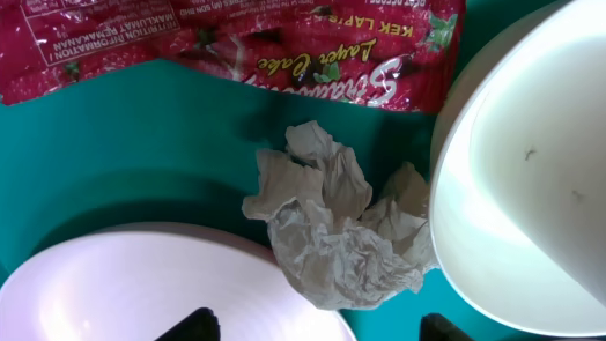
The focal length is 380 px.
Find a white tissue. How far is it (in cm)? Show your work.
Position in the image: (354, 251)
Edge pixels: (288, 128), (397, 293)
Apparent size = √((397 − 288)² + (293 − 128)²) = 198 px
Real size ≈ 7.2 cm
Distance = focal length × real size / apparent size = 380 × 7.2 / 198 = 13.8 cm
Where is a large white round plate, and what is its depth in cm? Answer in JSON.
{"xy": [100, 294], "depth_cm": 19.2}
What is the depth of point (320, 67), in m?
0.12
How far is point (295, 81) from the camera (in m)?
0.12
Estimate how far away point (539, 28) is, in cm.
9.1
